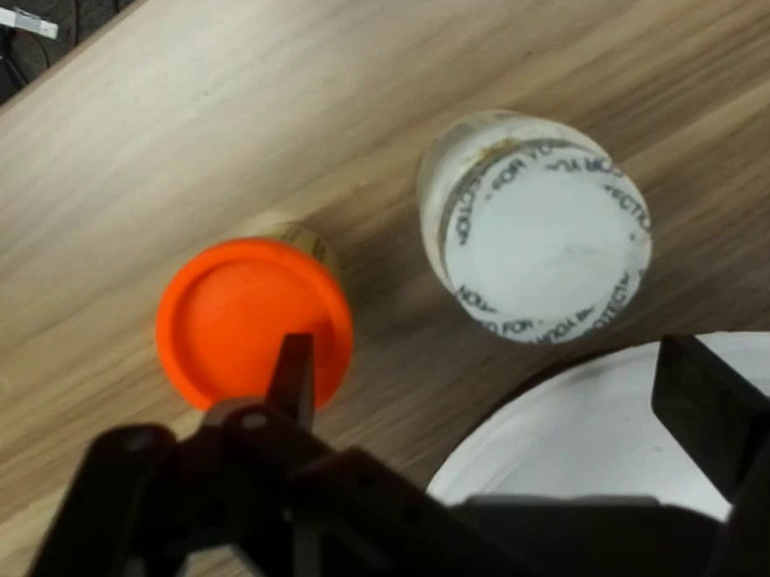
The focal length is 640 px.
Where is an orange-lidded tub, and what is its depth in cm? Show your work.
Position in the image: (234, 308)
Edges: (156, 326), (352, 320)
Span in pixels = √((352 − 156)² + (326 − 320)²) = 196 px
Real span ≈ 5.0 cm
Distance = focal length × real span / span in pixels = 640 × 5.0 / 196 = 16.3 cm
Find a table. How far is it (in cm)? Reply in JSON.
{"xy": [225, 123], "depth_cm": 20.3}
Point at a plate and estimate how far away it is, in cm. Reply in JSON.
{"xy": [573, 446], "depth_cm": 22.4}
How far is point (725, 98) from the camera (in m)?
0.192
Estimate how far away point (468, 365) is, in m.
0.221
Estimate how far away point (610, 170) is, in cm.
11.9
